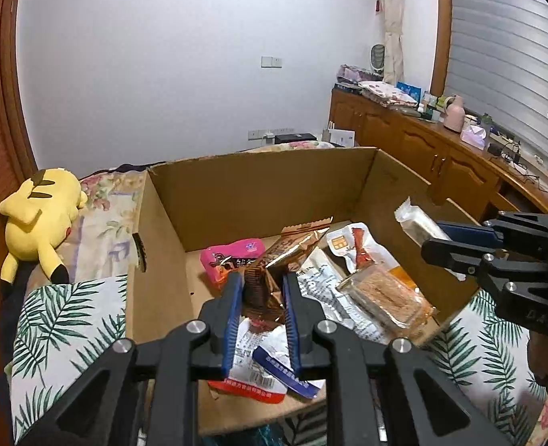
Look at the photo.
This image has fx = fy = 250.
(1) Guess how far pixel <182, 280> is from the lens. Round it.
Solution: 25 centimetres.
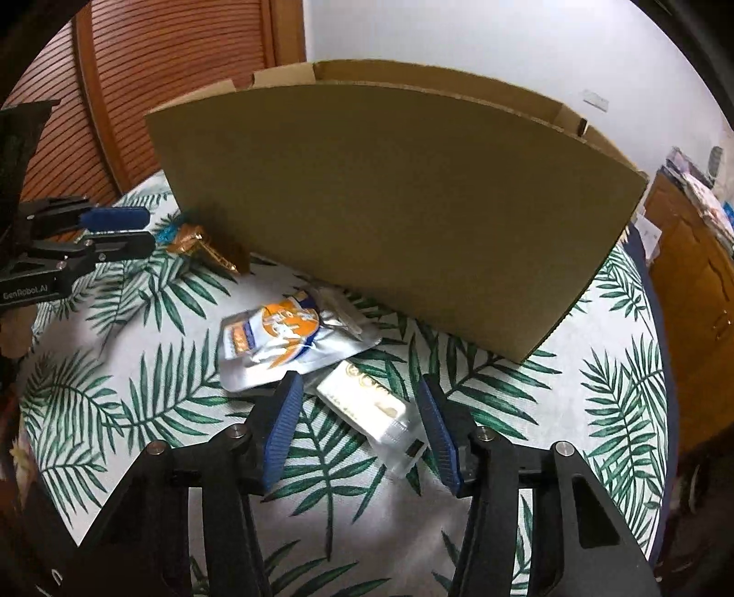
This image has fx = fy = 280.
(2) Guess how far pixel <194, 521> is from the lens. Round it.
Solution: 9 centimetres.
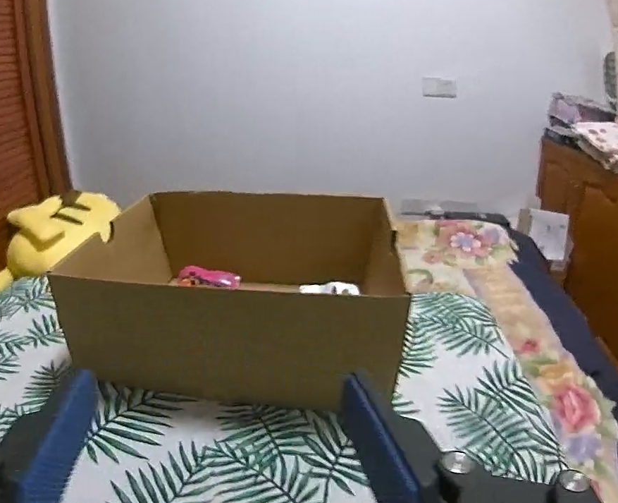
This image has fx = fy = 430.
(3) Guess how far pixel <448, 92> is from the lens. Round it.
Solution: 196 centimetres.
